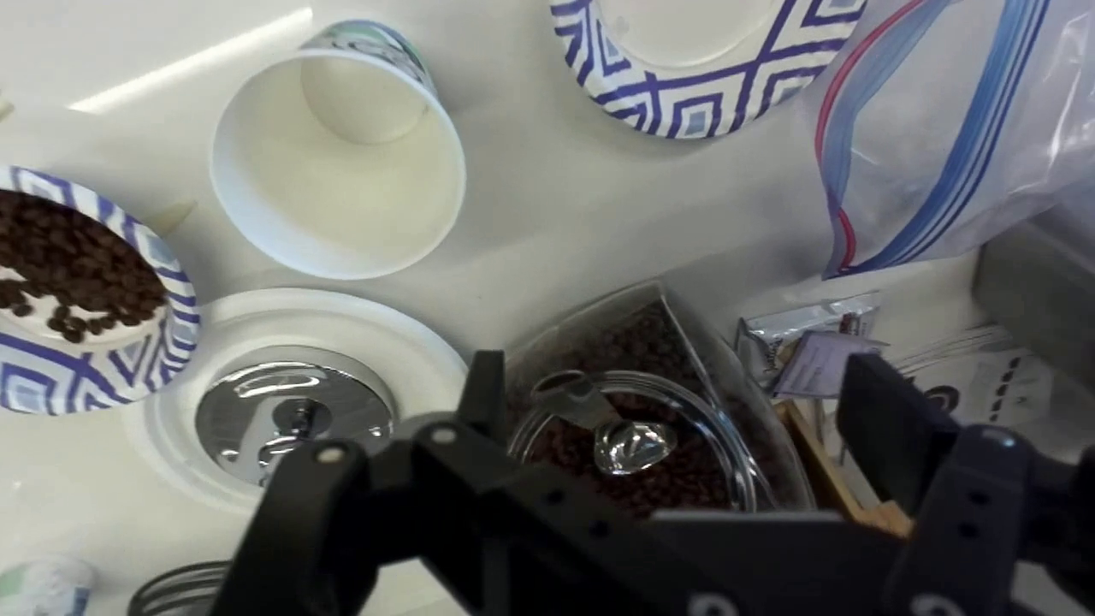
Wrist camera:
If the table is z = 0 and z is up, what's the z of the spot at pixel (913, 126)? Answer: Approx. 75mm
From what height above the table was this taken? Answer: Approx. 331mm
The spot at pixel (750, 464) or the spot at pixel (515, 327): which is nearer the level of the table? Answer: The spot at pixel (515, 327)
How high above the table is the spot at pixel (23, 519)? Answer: Approx. 0mm
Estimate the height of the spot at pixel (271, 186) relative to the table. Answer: Approx. 91mm
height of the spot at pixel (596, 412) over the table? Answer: Approx. 116mm
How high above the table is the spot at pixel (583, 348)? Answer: Approx. 77mm
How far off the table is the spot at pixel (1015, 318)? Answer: Approx. 33mm
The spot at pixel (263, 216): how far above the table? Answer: Approx. 106mm
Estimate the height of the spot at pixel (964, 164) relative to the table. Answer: Approx. 90mm
